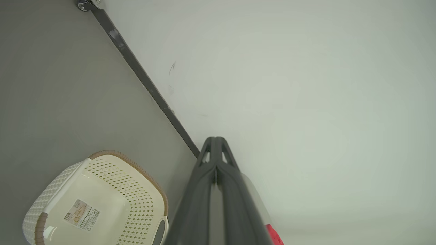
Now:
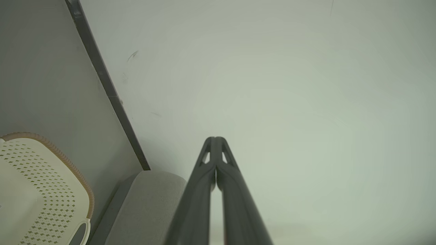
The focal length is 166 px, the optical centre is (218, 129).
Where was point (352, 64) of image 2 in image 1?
out of view
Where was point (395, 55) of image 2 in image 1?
out of view
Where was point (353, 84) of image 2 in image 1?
out of view
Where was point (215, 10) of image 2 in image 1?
out of view
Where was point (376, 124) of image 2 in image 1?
out of view
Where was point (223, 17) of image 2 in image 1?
out of view
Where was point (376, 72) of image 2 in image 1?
out of view
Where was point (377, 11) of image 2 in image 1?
out of view
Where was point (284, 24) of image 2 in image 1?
out of view
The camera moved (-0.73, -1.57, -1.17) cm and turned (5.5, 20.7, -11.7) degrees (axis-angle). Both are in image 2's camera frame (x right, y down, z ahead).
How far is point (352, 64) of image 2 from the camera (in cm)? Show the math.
Same point in image 1: out of view, so can't triangulate
Depth ≈ 36.9 cm
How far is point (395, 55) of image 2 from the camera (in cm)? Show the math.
Same point in image 1: out of view, so can't triangulate
Depth ≈ 36.8 cm
